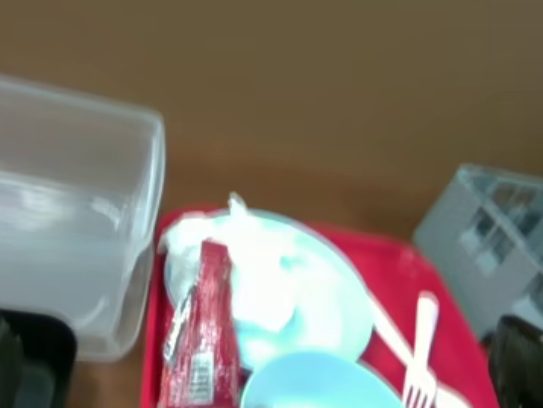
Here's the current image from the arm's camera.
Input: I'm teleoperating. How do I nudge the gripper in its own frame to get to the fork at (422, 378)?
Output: right: 5.2 inches, down: 9.7 inches, forward: 8.0 inches
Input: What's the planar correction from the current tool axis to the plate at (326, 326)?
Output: right: 2.4 inches, down: 9.4 inches
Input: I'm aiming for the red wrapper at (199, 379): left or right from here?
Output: left
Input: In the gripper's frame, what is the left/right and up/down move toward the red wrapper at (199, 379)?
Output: left: 1.5 inches, down: 7.7 inches
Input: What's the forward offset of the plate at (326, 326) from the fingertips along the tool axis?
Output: 9.9 inches
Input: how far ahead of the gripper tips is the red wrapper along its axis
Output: 6.2 inches
